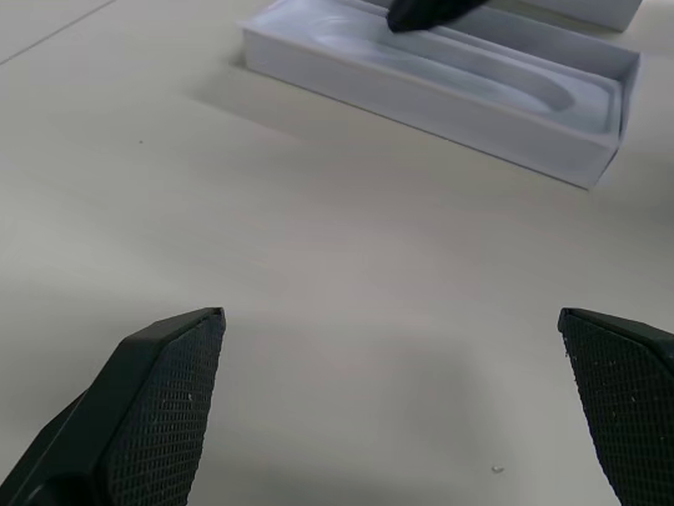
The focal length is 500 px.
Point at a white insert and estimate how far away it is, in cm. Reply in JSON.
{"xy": [448, 88], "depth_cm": 20.8}
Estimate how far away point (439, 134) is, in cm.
22.2
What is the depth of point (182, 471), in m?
0.078
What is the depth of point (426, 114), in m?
0.220
